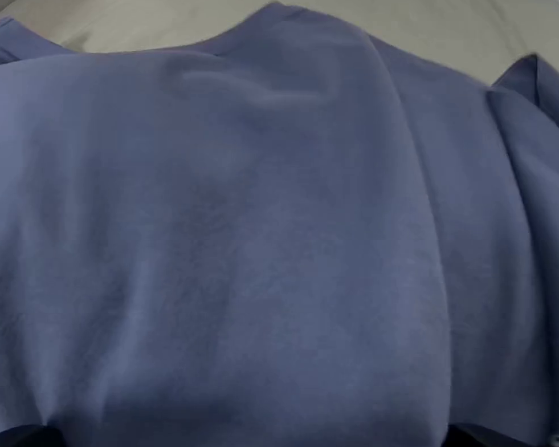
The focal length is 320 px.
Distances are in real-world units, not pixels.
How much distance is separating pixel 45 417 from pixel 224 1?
76.6 cm

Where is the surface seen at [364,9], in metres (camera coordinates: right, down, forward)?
(0.198, -0.485, 0.625)

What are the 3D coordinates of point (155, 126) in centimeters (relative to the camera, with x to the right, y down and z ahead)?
(-3.7, -3.1, 9.4)

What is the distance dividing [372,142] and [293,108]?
0.095ft

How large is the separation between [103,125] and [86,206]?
0.027 m

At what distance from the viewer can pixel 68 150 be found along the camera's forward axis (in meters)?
0.093

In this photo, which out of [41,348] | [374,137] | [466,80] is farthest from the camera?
[466,80]

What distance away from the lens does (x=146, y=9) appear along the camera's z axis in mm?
591

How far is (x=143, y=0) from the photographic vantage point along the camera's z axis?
604 millimetres

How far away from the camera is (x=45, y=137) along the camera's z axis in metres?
0.096

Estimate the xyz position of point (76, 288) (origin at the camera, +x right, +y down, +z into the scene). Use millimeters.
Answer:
(-59, 17, 81)

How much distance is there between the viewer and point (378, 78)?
116 millimetres

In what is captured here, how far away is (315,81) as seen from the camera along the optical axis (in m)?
0.114

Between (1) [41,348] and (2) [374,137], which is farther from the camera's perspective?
(2) [374,137]

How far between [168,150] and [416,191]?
0.076 m

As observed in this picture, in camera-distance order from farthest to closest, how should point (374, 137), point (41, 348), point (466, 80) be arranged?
point (466, 80) → point (374, 137) → point (41, 348)

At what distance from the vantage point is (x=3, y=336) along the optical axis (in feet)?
0.216

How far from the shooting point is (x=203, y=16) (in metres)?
0.582

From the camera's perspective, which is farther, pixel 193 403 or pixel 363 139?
pixel 363 139

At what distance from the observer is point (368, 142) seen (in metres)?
0.103

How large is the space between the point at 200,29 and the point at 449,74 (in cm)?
57.0
